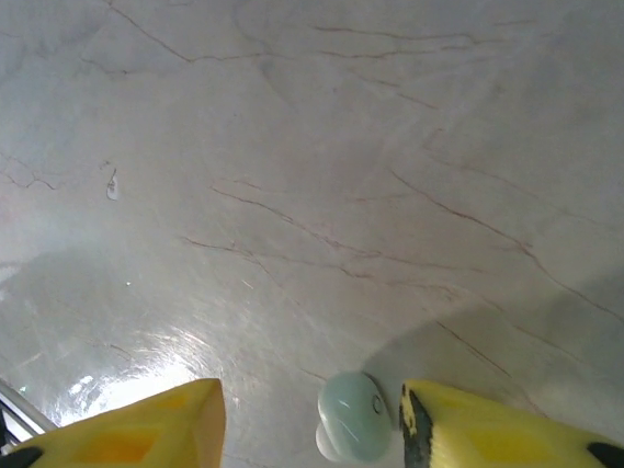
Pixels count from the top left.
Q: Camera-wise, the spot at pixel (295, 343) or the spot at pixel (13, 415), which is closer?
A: The spot at pixel (295, 343).
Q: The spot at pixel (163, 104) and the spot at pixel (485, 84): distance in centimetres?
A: 8.0 cm.
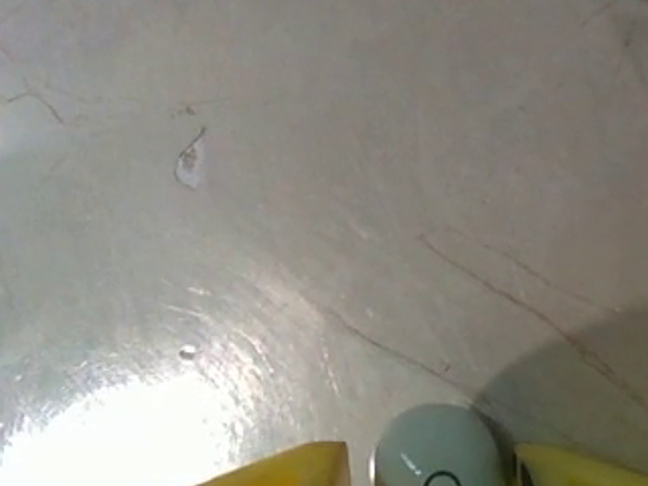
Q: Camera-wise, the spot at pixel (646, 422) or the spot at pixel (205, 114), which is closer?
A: The spot at pixel (646, 422).
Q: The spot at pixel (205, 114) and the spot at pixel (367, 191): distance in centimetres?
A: 3.1 cm.
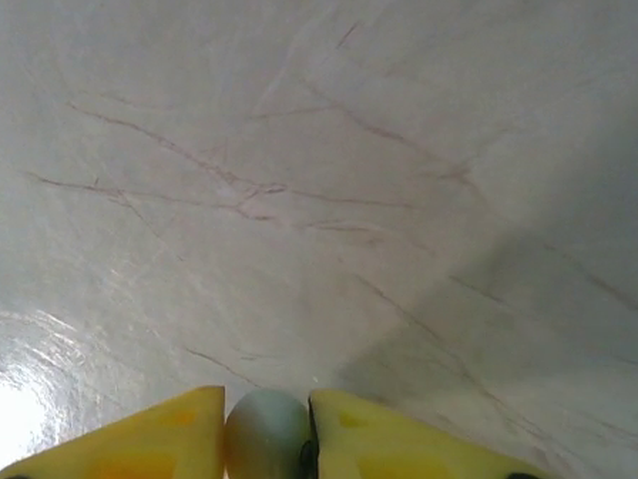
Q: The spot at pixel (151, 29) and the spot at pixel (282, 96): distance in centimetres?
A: 2.7 cm.
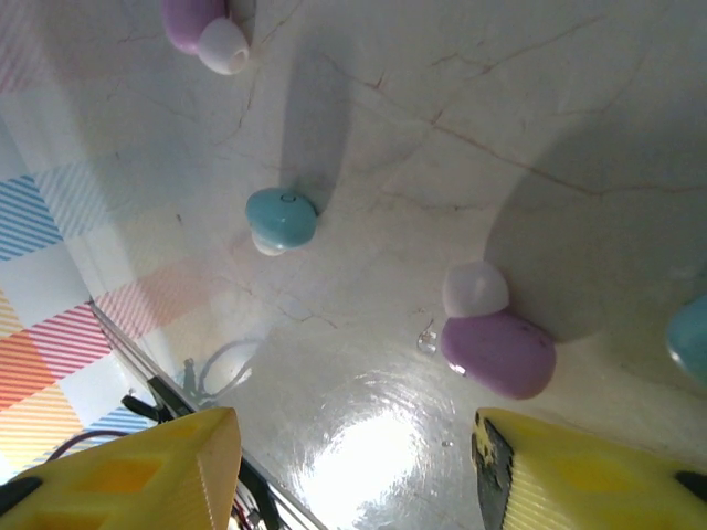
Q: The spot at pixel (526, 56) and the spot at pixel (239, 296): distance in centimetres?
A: 14.8 cm.
